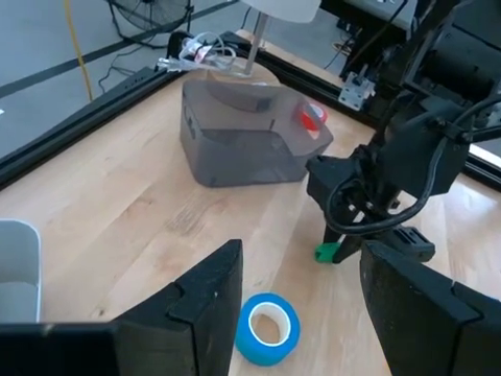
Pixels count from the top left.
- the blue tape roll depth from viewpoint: 33 centimeters
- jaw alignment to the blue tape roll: left: 1 centimeter, then down: 16 centimeters
